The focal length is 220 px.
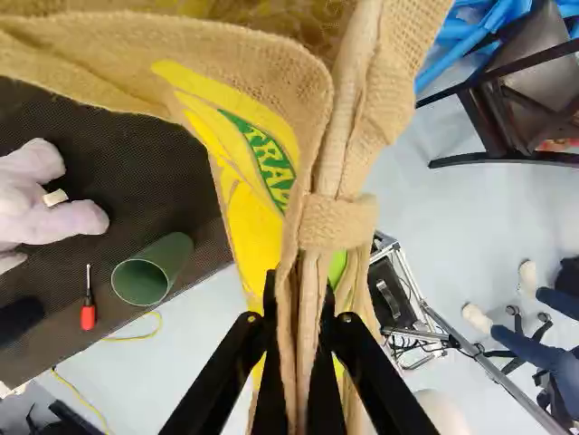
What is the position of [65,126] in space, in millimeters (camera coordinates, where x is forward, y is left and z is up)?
(422, 467, 202)

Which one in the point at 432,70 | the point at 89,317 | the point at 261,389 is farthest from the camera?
the point at 432,70

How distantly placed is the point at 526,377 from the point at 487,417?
0.477 metres

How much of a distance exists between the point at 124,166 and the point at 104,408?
5.894 feet

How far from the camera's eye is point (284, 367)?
10.0 centimetres

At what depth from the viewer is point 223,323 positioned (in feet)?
4.279

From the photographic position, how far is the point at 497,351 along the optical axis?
1505 millimetres

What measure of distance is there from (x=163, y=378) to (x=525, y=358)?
2.127 meters

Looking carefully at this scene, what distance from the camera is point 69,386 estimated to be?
1.274 meters

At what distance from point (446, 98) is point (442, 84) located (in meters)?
0.071

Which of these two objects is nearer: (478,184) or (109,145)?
(109,145)

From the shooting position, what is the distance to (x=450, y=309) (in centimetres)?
146.0

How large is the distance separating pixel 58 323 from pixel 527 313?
8.363 ft

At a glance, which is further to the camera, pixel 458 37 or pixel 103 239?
pixel 458 37

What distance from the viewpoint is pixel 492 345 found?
5.113ft

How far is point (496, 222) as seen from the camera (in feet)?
4.418

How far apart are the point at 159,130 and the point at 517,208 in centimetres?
190.6

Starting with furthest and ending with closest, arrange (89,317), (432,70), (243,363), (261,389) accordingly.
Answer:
1. (432,70)
2. (89,317)
3. (243,363)
4. (261,389)

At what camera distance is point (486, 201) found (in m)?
1.304

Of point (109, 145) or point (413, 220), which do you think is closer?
point (109, 145)

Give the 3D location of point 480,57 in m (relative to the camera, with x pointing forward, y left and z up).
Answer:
(1.091, -0.960, 0.882)

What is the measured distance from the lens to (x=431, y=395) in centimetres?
37.4

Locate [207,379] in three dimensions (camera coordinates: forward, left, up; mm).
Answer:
(94, 39, -66)
